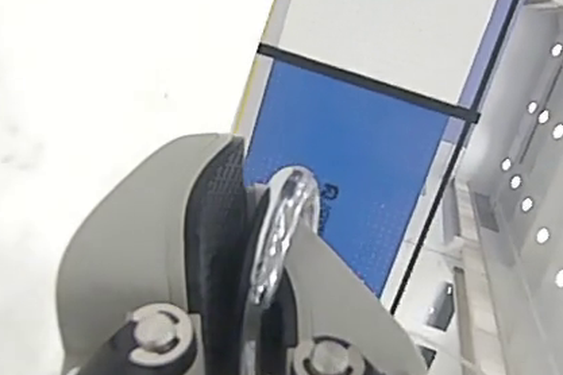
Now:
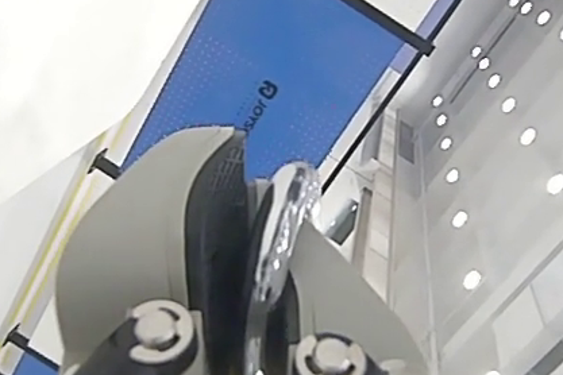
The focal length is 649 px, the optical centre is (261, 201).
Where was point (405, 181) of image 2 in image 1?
[495, 251]
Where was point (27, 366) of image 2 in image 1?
out of view
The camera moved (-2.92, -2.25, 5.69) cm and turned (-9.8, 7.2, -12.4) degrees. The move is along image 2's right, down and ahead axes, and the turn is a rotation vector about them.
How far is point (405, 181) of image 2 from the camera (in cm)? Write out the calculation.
Match in image 1: (495, 251)
Lens distortion: small
With the camera's turn undone = (495, 251) rotated by (9.8, -7.2, 12.4) degrees = (402, 179)
Disparity in x = 402 - 405 = -3 px, too small to triangulate
Estimated depth ≈ 1160.9 cm
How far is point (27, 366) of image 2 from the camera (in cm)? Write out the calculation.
Match in image 1: out of view, so can't triangulate
Estimated depth ≈ 442.7 cm
